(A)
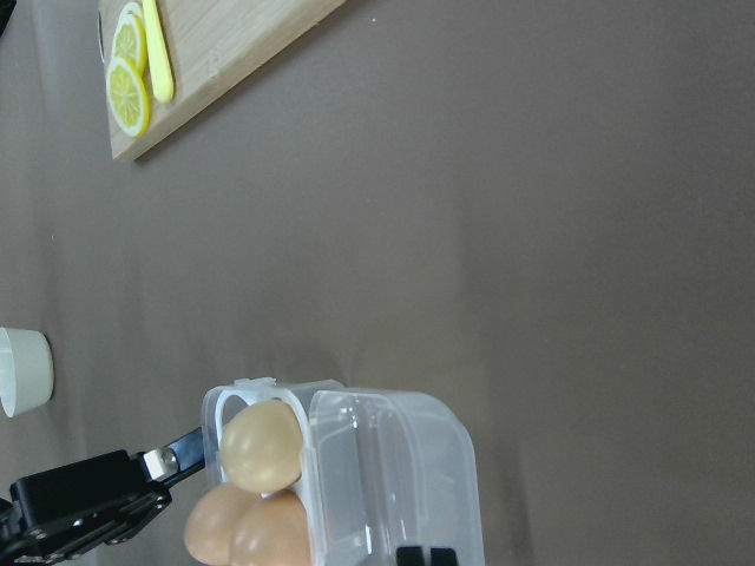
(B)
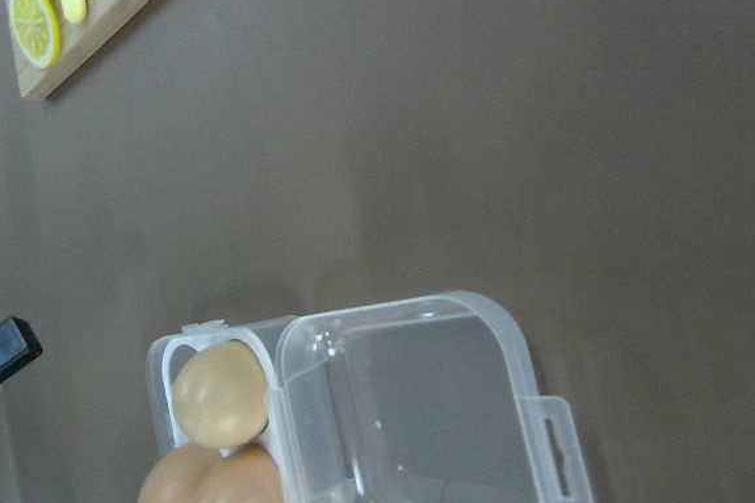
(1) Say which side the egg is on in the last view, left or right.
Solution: left
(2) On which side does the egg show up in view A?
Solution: left
